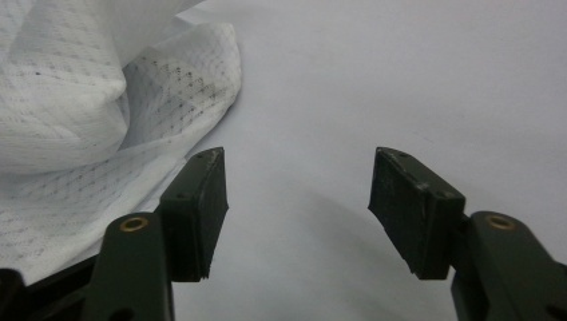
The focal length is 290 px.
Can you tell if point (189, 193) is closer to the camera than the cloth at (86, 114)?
Yep
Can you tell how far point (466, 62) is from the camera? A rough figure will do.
~174 mm
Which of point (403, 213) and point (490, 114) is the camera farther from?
Point (490, 114)
